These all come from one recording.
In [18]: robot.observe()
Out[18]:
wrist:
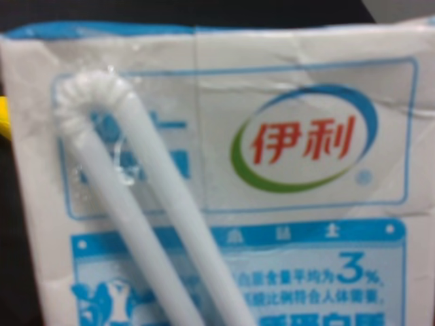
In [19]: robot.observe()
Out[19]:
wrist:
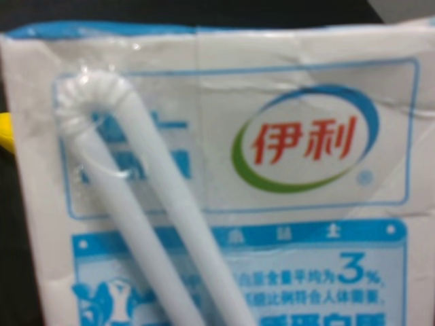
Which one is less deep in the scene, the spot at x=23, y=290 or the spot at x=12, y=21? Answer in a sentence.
Of the two, the spot at x=23, y=290 and the spot at x=12, y=21, the one nearest the camera is the spot at x=23, y=290.
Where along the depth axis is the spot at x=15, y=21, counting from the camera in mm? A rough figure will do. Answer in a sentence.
The range from the camera to the spot at x=15, y=21 is 375 mm.
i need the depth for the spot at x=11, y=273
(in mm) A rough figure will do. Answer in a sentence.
The spot at x=11, y=273 appears at a camera distance of 302 mm.
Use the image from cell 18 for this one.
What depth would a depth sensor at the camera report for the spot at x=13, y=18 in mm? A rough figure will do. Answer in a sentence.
Relative to the camera, the spot at x=13, y=18 sits at a depth of 379 mm.
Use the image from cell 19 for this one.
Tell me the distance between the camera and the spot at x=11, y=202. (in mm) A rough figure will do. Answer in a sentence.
The distance between the camera and the spot at x=11, y=202 comes out to 319 mm.
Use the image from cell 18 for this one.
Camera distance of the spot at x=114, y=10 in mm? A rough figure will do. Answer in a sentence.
The range from the camera to the spot at x=114, y=10 is 413 mm.
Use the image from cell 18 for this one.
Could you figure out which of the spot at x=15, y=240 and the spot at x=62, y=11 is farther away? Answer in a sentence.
Between the spot at x=15, y=240 and the spot at x=62, y=11, the more distant from the lens is the spot at x=62, y=11.
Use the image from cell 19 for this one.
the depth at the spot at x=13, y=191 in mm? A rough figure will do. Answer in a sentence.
The spot at x=13, y=191 is at a depth of 323 mm.
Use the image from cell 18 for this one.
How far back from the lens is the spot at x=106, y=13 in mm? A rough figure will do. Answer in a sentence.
From the lens, the spot at x=106, y=13 is about 411 mm away.
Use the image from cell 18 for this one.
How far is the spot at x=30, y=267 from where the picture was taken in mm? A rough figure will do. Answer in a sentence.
From where the picture was taken, the spot at x=30, y=267 is about 302 mm away.
